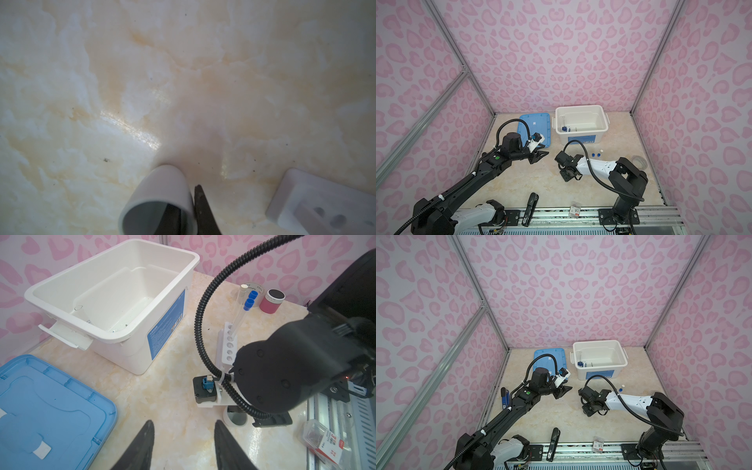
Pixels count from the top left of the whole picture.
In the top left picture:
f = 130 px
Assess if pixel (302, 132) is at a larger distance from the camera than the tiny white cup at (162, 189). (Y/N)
Y.
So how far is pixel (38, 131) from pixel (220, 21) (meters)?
As the crow flies, pixel (38, 131) to pixel (220, 21) is 0.164 meters.
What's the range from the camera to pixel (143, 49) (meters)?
Seen from the camera, pixel (143, 49) lies at a depth of 0.095 meters.
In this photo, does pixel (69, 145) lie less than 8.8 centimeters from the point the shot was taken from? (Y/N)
N.
